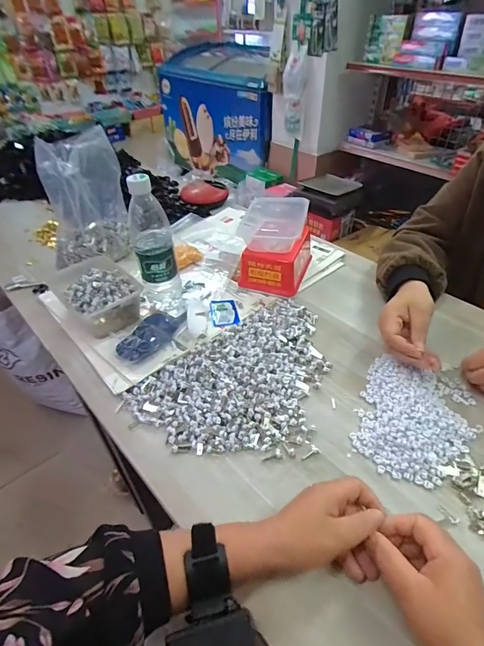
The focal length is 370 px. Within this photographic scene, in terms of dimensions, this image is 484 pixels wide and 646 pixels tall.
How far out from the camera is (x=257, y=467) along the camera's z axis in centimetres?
45.0

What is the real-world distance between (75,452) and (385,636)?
134.3cm

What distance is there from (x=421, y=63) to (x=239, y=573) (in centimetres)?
203.0

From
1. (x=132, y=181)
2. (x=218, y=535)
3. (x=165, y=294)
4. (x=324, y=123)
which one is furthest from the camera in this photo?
(x=324, y=123)

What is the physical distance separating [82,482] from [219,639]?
4.483 ft

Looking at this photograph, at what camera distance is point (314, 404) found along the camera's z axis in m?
0.508

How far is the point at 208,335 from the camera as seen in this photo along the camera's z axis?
600 mm

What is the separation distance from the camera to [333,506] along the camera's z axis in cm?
34.3

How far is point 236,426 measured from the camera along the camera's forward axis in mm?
474

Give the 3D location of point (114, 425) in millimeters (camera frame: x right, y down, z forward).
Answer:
(-170, 137, 493)

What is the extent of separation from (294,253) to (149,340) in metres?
0.289

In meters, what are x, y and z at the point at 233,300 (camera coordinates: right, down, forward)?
(-0.016, -0.040, 0.673)

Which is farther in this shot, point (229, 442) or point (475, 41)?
point (475, 41)

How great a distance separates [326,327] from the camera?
0.622 meters

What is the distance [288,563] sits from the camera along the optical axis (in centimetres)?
32.3

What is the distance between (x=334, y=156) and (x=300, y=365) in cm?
200.3

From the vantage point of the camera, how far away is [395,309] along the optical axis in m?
0.526

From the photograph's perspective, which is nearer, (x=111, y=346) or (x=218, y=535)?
(x=218, y=535)

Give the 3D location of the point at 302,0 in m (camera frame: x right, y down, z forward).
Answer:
(0.263, -1.400, 1.606)

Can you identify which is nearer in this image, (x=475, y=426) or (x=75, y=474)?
(x=475, y=426)

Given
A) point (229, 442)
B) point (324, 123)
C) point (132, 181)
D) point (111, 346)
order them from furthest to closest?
1. point (324, 123)
2. point (111, 346)
3. point (132, 181)
4. point (229, 442)

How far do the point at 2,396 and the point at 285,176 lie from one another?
1.810 m

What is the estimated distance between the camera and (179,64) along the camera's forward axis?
7.565 feet
